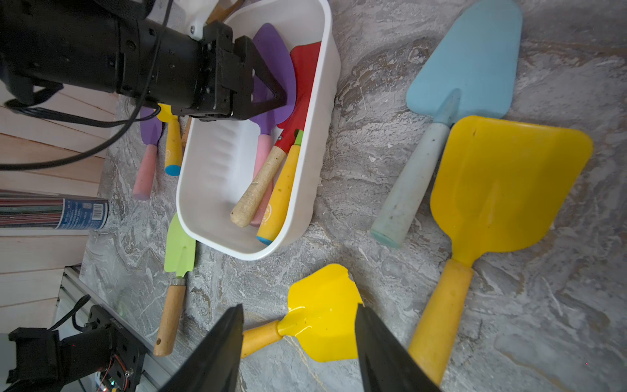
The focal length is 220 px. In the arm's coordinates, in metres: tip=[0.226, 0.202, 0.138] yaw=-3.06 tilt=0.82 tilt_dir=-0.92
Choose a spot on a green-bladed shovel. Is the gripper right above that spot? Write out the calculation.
Green-bladed shovel: pixel (283, 190)
Spot straight below the gripper: (371, 276)
Offset right in the image: about -0.075 m
Offset up in the image: about 0.078 m
Image right, in the arm's axes = (cos(yaw), sin(yaw)) = (cos(-3.06), sin(-3.06)) = (-0.997, -0.082)
Image up, in the arm's axes = (-sin(yaw), cos(yaw)) = (0.082, -0.997)
Move = offset right * image right + offset up * image up = -0.075 * (-0.997, -0.082) + 0.078 * (0.082, -0.997) = (0.081, -0.072) m
Target = tip + move = (0.226, 0.202) + (0.081, -0.072) = (0.307, 0.130) m
Distance to move = sqrt(0.081^2 + (-0.072)^2) = 0.108 m
Lined up (within 0.02 m)? 0.108 >= 0.02, so no
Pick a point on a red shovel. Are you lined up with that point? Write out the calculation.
Red shovel: pixel (305, 67)
Spot straight below the gripper: (371, 276)
Offset right in the image: about -0.056 m
Offset up in the image: about 0.211 m
Image right, in the arm's axes = (cos(yaw), sin(yaw)) = (cos(-3.06), sin(-3.06)) = (-0.997, -0.082)
Image up, in the arm's axes = (-sin(yaw), cos(yaw)) = (0.082, -0.997)
Move = offset right * image right + offset up * image up = -0.056 * (-0.997, -0.082) + 0.211 * (0.082, -0.997) = (0.073, -0.206) m
Target = tip + move = (0.226, 0.202) + (0.073, -0.206) = (0.299, -0.004) m
Distance to move = sqrt(0.073^2 + (-0.206)^2) = 0.219 m
Lined up (within 0.02 m)? 0.219 >= 0.02, so no
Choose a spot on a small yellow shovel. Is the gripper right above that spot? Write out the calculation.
Small yellow shovel: pixel (322, 326)
Spot straight below the gripper: (371, 276)
Offset right in the image: about -0.048 m
Offset up in the image: about -0.046 m
Image right, in the arm's axes = (cos(yaw), sin(yaw)) = (cos(-3.06), sin(-3.06)) = (-0.997, -0.082)
Image up, in the arm's axes = (-sin(yaw), cos(yaw)) = (0.082, -0.997)
Move = offset right * image right + offset up * image up = -0.048 * (-0.997, -0.082) + (-0.046) * (0.082, -0.997) = (0.044, 0.050) m
Target = tip + move = (0.226, 0.202) + (0.044, 0.050) = (0.270, 0.252) m
Distance to move = sqrt(0.044^2 + 0.050^2) = 0.067 m
Lined up (within 0.02 m)? 0.067 >= 0.02, so no
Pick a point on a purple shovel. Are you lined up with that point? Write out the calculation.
Purple shovel: pixel (275, 50)
Spot straight below the gripper: (371, 276)
Offset right in the image: about -0.087 m
Offset up in the image: about 0.234 m
Image right, in the arm's axes = (cos(yaw), sin(yaw)) = (cos(-3.06), sin(-3.06)) = (-0.997, -0.082)
Image up, in the arm's axes = (-sin(yaw), cos(yaw)) = (0.082, -0.997)
Move = offset right * image right + offset up * image up = -0.087 * (-0.997, -0.082) + 0.234 * (0.082, -0.997) = (0.106, -0.226) m
Target = tip + move = (0.226, 0.202) + (0.106, -0.226) = (0.332, -0.024) m
Distance to move = sqrt(0.106^2 + (-0.226)^2) = 0.250 m
Lined up (within 0.02 m)? 0.250 >= 0.02, so no
